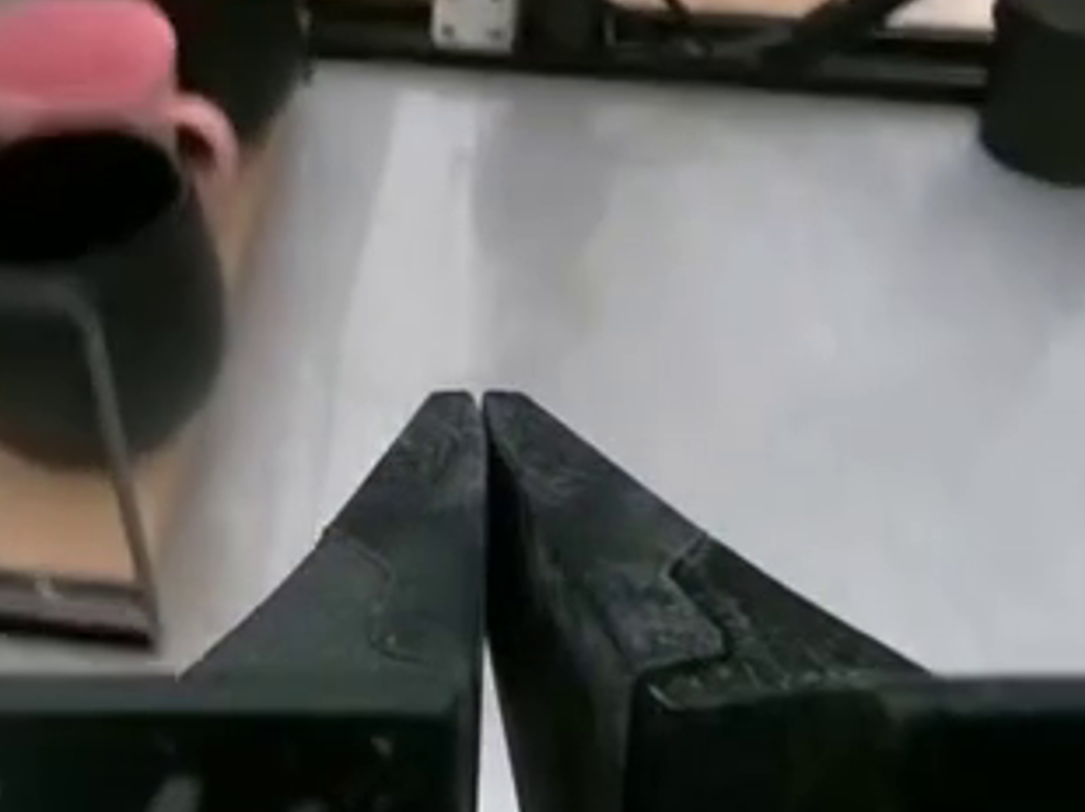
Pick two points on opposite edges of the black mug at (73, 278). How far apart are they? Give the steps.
True size ≈ 11.8 cm
Endpoints: (49, 134), (104, 462)
Size in the image = √((104 − 49)² + (462 − 134)²) = 333 px
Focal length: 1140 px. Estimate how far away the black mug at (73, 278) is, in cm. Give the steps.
Distance = focal length × true size ÷ size in the image = 1140 × 11.8 ÷ 333 = 40.4 cm
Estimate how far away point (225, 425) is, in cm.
50.9
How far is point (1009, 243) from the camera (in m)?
0.624
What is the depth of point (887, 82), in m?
0.732
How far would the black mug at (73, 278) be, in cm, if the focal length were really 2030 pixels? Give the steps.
Distance = focal length × true size ÷ size in the image = 2030 × 11.8 ÷ 333 = 71.9 cm
